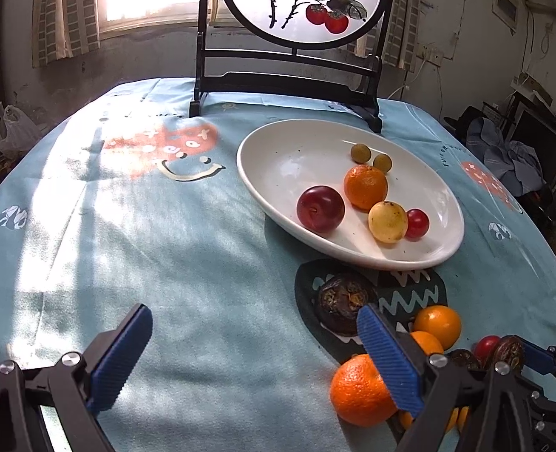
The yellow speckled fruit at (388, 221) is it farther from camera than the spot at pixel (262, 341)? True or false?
true

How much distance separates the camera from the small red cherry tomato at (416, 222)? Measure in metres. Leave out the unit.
0.226

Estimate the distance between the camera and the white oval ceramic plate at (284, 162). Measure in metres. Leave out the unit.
0.303

